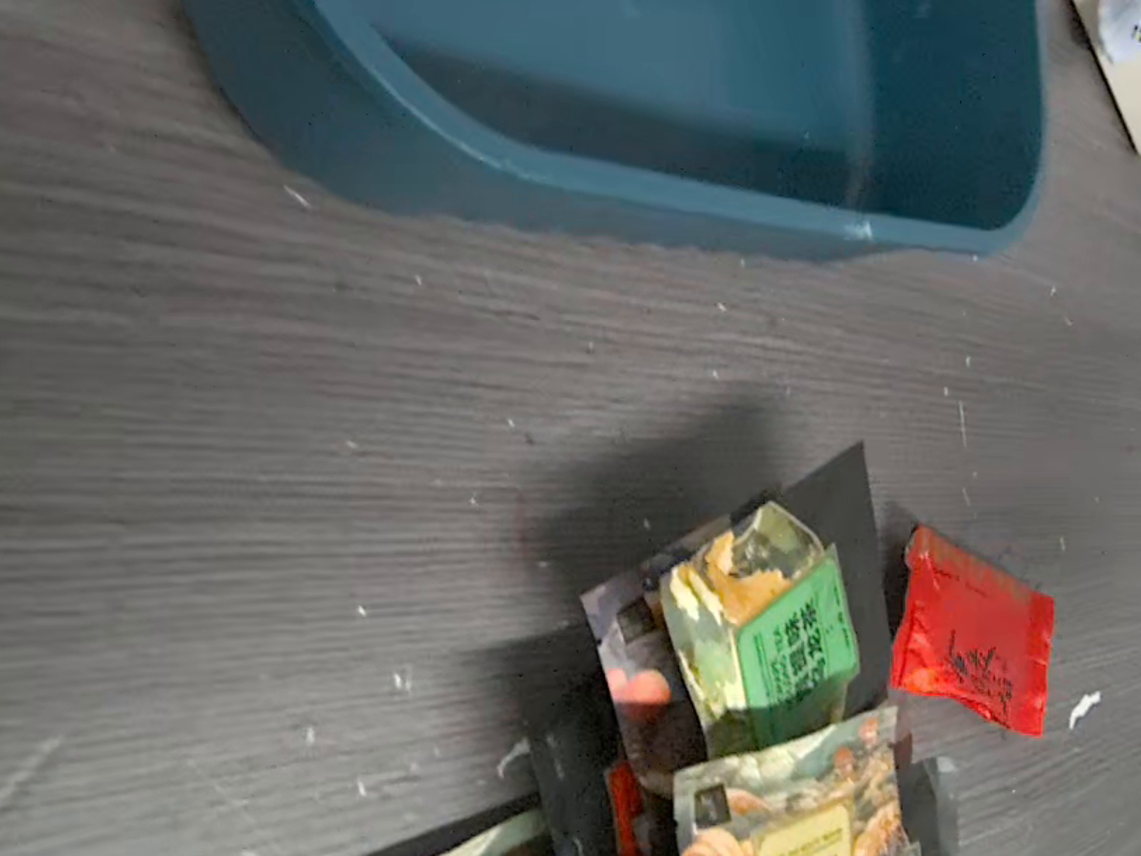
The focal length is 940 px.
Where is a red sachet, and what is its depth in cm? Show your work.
Location: (970, 653)
Endpoints: (953, 699), (1000, 570)
Span in pixels = √((1000 - 953)² + (699 - 570)²) = 137 px
Actual span ≈ 5.4 cm
Depth = focal length · actual span / span in pixels = 940 · 5.4 / 137 = 37.1 cm
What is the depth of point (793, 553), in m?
0.24
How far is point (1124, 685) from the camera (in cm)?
46.4
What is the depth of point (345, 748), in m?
0.20
